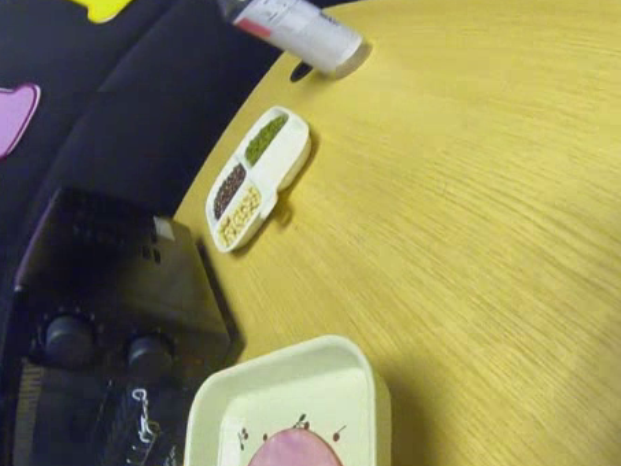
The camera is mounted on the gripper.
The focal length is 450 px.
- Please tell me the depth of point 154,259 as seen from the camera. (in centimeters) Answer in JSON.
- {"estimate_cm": 39.9}
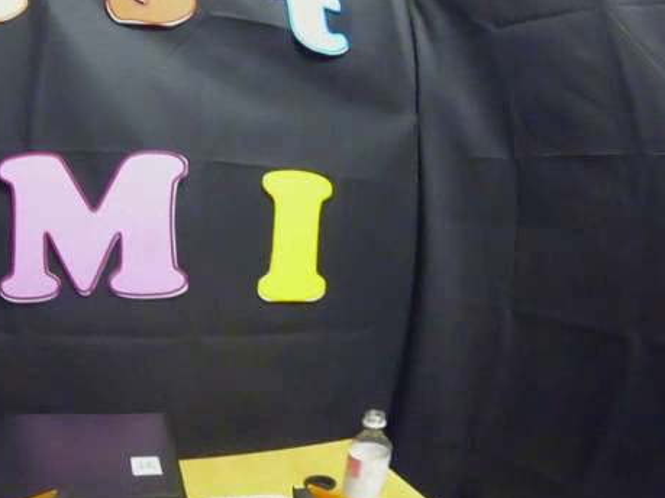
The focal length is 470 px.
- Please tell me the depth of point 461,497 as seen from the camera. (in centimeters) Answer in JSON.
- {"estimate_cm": 116.0}
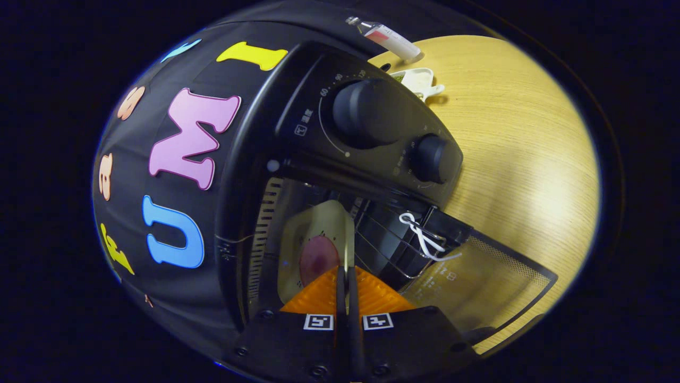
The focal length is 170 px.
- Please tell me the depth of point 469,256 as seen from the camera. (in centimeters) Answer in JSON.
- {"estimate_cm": 13.6}
